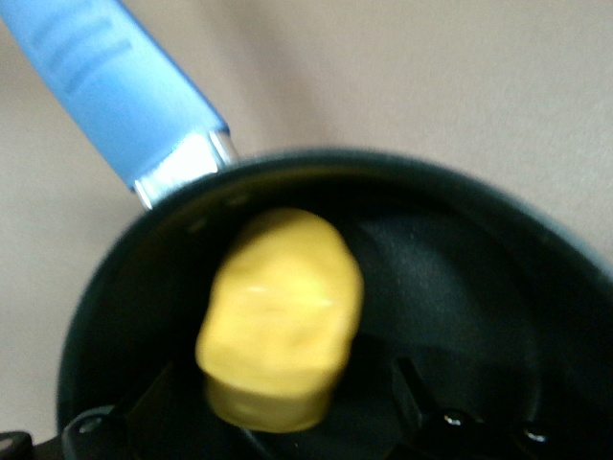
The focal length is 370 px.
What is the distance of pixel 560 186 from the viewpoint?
5.83 inches

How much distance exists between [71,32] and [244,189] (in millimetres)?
59

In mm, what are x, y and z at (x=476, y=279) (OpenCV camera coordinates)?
(69, 20, 153)

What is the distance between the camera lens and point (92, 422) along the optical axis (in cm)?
10.4

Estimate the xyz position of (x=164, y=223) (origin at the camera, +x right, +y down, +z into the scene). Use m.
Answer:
(-0.039, -0.002, 0.100)

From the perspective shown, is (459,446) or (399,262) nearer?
(459,446)

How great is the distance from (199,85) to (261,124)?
0.129ft

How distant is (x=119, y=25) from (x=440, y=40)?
124mm

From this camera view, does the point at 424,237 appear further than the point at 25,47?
Yes

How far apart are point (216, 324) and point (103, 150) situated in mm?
62

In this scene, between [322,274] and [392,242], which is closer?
[322,274]

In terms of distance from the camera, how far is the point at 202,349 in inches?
4.71

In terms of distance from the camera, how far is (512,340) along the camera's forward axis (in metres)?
0.15

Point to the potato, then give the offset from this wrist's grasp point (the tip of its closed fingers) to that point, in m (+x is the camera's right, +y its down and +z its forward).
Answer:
(283, 332), offset (0.003, -0.029, -0.049)

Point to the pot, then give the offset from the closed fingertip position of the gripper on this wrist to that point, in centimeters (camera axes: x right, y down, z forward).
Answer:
(460, 288), offset (7.4, -3.6, -0.9)

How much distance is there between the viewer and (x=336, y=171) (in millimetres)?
86

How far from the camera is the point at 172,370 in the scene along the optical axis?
0.14 metres

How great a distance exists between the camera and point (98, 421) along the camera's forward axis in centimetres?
10.5

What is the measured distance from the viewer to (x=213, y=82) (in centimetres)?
18.4
